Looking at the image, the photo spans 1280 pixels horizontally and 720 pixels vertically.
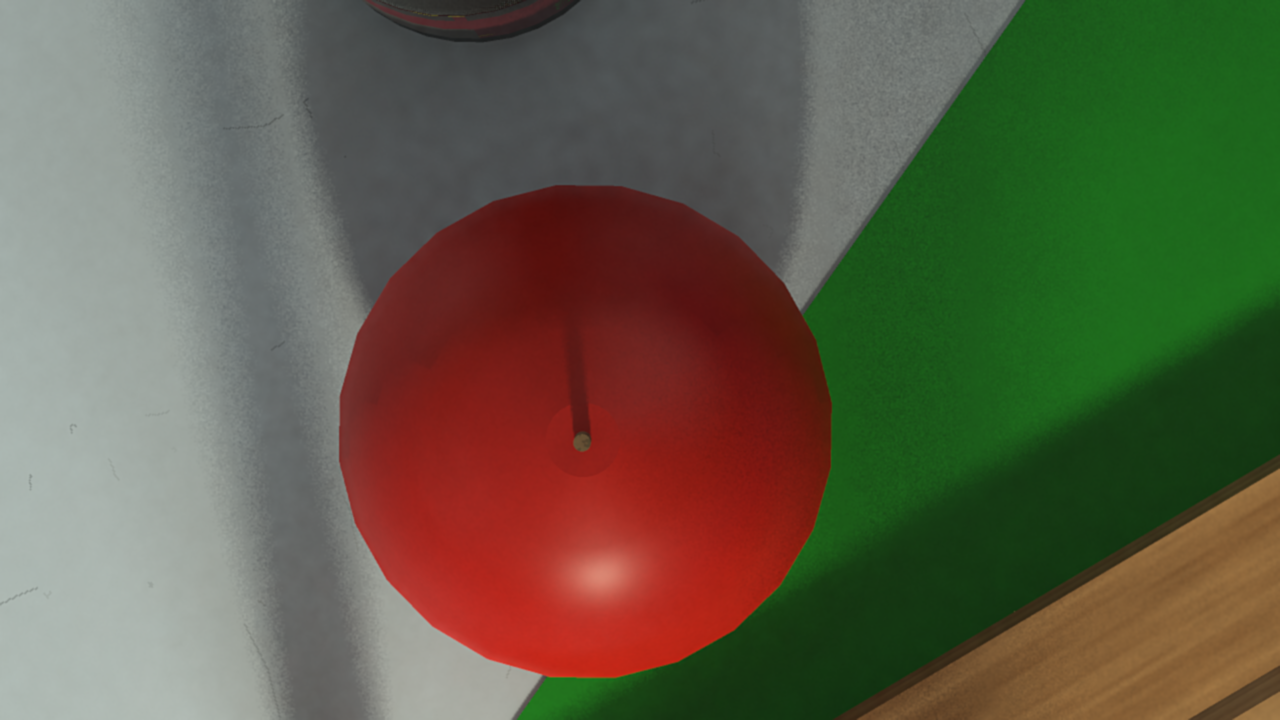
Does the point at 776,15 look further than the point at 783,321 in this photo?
Yes

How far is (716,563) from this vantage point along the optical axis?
2.144ft

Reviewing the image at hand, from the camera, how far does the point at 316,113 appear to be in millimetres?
713

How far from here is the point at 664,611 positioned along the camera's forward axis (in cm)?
65.5

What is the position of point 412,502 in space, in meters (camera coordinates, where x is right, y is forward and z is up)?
(-0.034, 0.653, -0.021)

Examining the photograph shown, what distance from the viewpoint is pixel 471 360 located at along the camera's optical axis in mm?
647

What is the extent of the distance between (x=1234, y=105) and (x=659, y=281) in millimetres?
116

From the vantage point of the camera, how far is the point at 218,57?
0.713 m

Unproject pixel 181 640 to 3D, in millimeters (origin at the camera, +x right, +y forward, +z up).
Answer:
(-74, 715, -45)

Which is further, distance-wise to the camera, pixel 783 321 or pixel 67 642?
pixel 67 642

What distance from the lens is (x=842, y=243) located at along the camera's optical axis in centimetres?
71.4

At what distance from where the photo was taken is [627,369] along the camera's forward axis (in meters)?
0.645

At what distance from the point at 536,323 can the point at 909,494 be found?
9.3 cm

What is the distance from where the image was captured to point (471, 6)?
620 mm

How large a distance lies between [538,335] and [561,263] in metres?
0.012

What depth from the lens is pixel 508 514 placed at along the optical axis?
0.646 metres

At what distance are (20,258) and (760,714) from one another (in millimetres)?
141

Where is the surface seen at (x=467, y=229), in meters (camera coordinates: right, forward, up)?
(-0.026, 0.665, 0.020)

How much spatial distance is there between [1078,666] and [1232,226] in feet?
0.251

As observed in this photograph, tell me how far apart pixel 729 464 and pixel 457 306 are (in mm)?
47

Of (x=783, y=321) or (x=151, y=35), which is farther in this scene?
(x=151, y=35)
